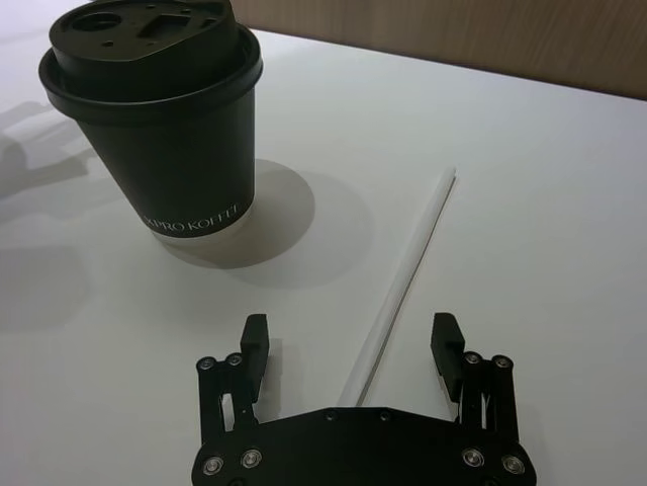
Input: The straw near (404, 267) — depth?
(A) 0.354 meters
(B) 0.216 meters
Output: B
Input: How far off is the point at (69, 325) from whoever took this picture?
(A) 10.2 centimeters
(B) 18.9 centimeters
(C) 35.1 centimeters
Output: B
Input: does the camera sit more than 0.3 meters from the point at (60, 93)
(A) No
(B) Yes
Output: A
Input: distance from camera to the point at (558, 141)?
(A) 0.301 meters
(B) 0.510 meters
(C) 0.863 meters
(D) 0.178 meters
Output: A
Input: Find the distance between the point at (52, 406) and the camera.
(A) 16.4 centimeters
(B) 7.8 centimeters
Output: A
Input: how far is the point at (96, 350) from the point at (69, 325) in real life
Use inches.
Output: 0.9 inches
